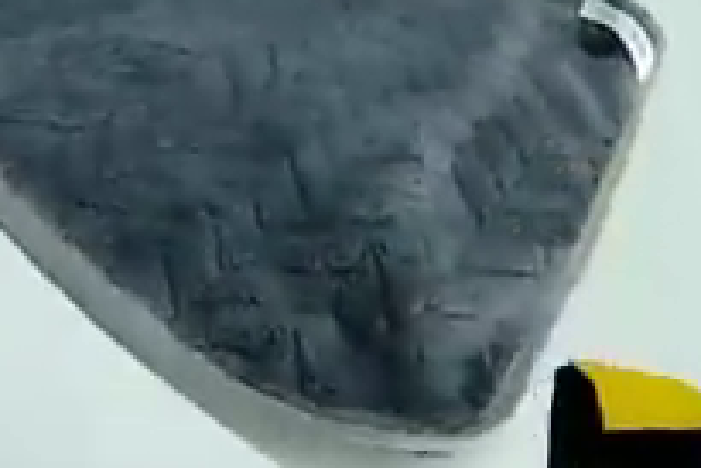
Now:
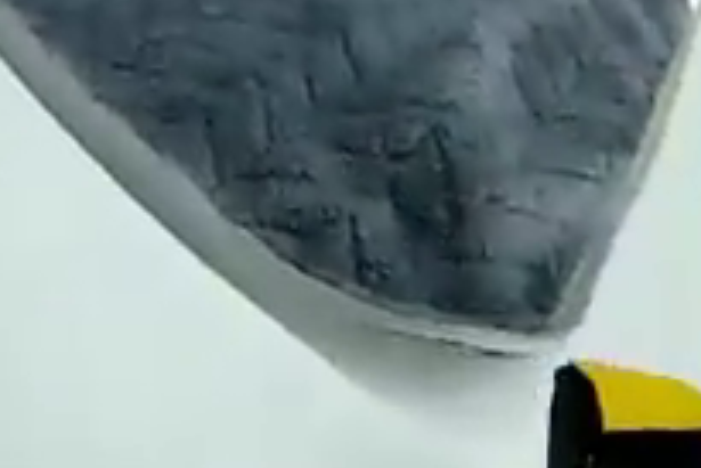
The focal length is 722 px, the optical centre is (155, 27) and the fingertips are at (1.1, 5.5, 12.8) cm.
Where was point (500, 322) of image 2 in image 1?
[435, 421]
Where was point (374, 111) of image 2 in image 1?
[318, 230]
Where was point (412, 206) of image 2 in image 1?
[353, 319]
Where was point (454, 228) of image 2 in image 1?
[393, 336]
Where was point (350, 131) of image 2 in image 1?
[295, 252]
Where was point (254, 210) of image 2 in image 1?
[207, 334]
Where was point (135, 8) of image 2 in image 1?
[91, 147]
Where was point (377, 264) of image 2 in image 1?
[320, 377]
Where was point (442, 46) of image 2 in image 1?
[384, 160]
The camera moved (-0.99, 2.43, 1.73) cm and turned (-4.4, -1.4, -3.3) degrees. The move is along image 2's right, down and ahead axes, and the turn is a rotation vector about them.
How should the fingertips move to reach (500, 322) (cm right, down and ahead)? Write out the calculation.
In image 1: (435, 421)
Lens distortion: too large to triangulate
Estimated depth ≈ 14.0 cm
Right of the camera ≈ 7.8 cm
Down from the camera ≈ 6.7 cm
Offset = (right, down, depth) - fingertips = (7.8, 6.7, 14.0) - (1.1, 5.5, 12.8) = (6.7, 1.2, 1.2) cm
Would closing now pinch that exact spot? no
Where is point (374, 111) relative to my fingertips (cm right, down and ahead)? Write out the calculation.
In image 1: (318, 230)
Lens distortion: too large to triangulate
Estimated depth ≈ 18.6 cm
Right of the camera ≈ 5.9 cm
Down from the camera ≈ 2.2 cm
Offset = (right, down, depth) - fingertips = (5.9, 2.2, 18.6) - (1.1, 5.5, 12.8) = (4.8, -3.3, 5.8) cm
Would closing now pinch that exact spot? no
